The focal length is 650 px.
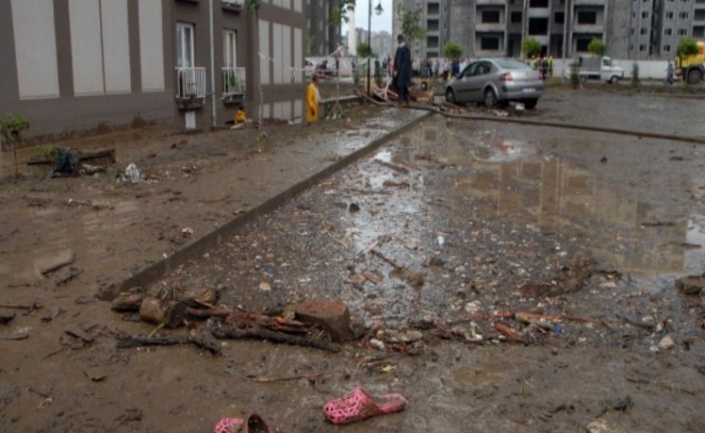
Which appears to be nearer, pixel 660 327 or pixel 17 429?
pixel 17 429

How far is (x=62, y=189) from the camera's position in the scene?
7840 mm

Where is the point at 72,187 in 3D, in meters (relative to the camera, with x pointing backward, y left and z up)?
(-7.98, 3.48, 0.36)

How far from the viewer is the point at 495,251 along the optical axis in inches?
239

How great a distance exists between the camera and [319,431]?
301 cm

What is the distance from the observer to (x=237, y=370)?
11.7 ft

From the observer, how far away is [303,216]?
7.29 metres

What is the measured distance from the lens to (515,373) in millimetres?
3684

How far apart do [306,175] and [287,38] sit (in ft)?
63.3

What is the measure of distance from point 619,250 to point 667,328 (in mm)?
1881

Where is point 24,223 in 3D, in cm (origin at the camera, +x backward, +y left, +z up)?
(-609, 311, -6)

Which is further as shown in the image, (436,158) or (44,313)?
(436,158)

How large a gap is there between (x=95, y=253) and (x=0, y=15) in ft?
28.6

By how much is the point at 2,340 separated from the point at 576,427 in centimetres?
318

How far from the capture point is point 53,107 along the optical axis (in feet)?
43.1

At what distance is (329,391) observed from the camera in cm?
339

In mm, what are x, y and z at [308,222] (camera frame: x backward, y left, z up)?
(-7046, 478, -61)

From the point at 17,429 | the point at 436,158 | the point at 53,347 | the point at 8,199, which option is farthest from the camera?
the point at 436,158

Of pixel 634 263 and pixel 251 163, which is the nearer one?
pixel 634 263

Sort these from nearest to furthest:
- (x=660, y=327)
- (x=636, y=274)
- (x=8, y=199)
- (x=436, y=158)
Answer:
(x=660, y=327)
(x=636, y=274)
(x=8, y=199)
(x=436, y=158)

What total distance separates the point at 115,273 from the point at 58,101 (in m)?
10.0

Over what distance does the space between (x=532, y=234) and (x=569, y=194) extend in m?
2.35

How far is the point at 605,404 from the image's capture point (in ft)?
10.9
